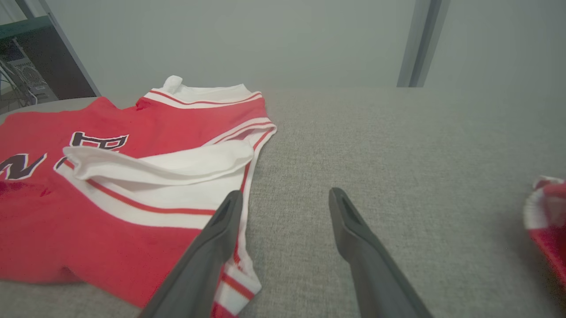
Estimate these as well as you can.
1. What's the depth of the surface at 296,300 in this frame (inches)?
4.2 in.
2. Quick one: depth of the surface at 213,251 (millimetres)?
I'd say 73 mm.
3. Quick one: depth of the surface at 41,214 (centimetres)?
Approximately 14.8 cm.
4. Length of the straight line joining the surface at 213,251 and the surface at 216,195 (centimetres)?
~7.5 cm
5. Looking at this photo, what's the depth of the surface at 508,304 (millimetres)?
About 96 mm.
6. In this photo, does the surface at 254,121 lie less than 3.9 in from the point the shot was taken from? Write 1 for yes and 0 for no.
0
